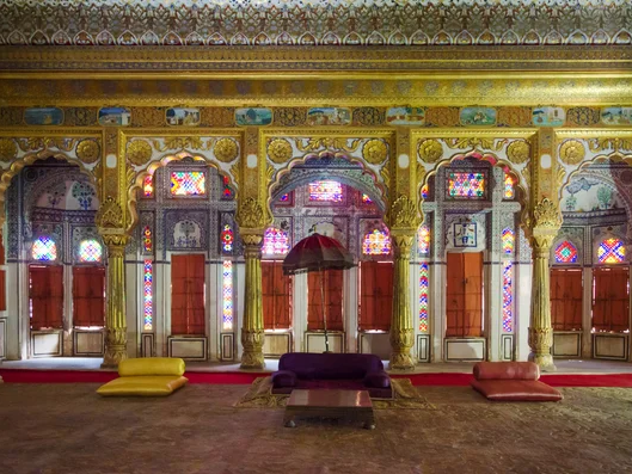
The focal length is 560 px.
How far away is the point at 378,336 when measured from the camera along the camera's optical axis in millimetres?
14429

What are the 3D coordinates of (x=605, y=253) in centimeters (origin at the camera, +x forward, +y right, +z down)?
(1439, 747, 43)

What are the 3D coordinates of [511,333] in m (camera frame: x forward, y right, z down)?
(14.16, 4.98, 2.46)

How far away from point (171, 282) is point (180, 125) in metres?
4.28

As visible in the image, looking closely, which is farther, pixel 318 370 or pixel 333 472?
pixel 318 370

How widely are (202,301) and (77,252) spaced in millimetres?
3659

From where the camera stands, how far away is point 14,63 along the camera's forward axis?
11690 millimetres

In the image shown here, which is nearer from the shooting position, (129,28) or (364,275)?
(129,28)

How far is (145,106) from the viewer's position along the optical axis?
12286 mm

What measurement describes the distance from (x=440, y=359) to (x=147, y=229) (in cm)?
820

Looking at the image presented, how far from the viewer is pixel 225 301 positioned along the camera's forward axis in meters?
14.4

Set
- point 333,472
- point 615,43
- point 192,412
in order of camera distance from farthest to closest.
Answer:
point 615,43 > point 192,412 > point 333,472

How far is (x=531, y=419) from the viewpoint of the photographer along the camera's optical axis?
26.6ft

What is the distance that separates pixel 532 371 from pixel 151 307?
9.24 meters

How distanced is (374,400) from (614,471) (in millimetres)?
3801

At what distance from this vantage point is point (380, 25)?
11.7 meters

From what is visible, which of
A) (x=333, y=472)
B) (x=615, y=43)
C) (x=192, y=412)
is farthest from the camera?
(x=615, y=43)

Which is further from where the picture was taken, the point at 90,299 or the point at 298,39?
the point at 90,299

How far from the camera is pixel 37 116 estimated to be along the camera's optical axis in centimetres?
1230

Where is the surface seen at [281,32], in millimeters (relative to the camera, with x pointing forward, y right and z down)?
(11754, -729, -4298)

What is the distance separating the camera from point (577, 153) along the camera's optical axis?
39.7ft

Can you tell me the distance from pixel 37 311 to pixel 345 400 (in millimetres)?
10081

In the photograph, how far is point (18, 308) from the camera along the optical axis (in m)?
13.9
